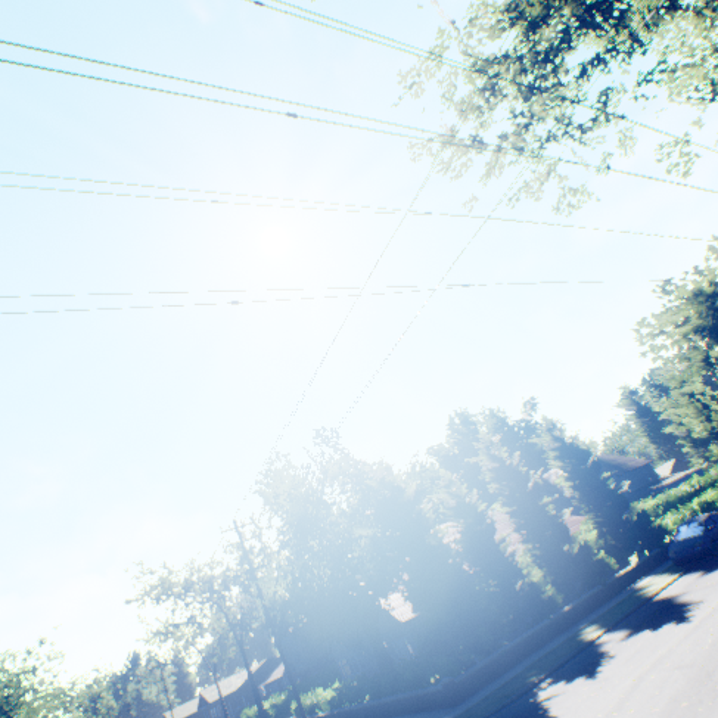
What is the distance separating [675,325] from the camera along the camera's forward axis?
748 centimetres

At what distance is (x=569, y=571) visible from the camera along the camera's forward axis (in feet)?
80.5

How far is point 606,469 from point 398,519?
181 ft

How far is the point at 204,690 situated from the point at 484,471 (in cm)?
6996

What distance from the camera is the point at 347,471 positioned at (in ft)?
93.0

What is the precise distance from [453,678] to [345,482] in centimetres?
1269

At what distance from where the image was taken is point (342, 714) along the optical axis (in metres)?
24.2

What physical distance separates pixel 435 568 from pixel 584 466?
46.7ft

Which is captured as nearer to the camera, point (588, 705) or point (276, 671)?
point (588, 705)

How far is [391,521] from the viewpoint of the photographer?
22.9 m

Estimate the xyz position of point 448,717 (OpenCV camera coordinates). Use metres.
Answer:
(3.16, 12.83, 15.93)

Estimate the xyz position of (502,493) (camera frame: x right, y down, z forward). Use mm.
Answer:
(8278, 8093, 27862)

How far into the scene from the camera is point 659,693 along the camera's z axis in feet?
34.2

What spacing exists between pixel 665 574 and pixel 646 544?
5481mm

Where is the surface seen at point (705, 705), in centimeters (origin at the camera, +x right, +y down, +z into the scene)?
(658, 668, 898)

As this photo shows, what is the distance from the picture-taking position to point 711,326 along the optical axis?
7512mm

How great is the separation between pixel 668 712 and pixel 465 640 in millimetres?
11440

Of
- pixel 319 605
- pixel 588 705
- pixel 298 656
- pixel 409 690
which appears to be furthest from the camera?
pixel 298 656

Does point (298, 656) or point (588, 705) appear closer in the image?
point (588, 705)

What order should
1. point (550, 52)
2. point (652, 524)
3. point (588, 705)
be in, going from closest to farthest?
point (588, 705), point (550, 52), point (652, 524)

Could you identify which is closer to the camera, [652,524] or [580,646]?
[580,646]

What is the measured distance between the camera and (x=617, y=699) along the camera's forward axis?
11137 millimetres

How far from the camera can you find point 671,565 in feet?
82.3
